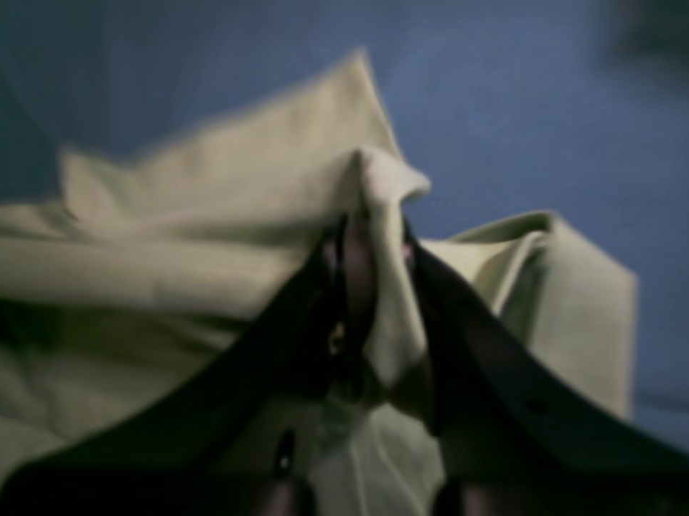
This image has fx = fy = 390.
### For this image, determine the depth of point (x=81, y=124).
Around 262mm.

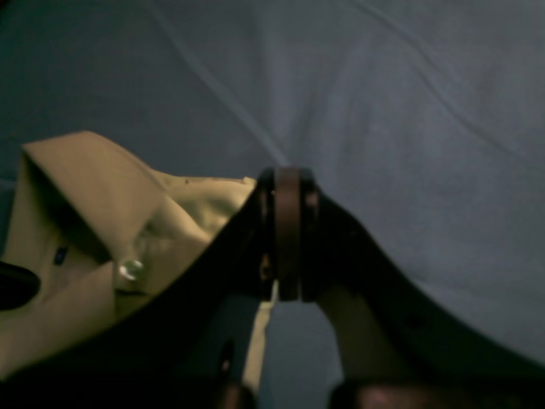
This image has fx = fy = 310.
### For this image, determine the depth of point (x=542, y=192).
Around 187mm.

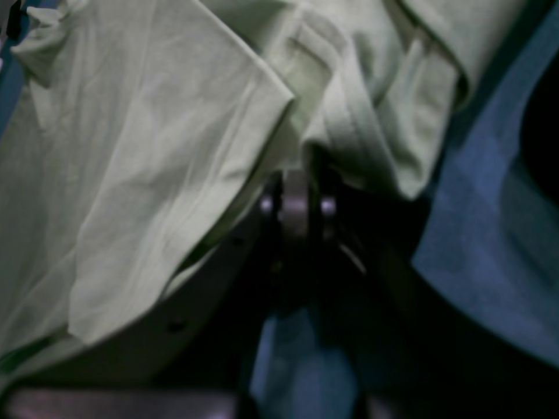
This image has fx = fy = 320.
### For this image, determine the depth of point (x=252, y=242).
Around 83mm.

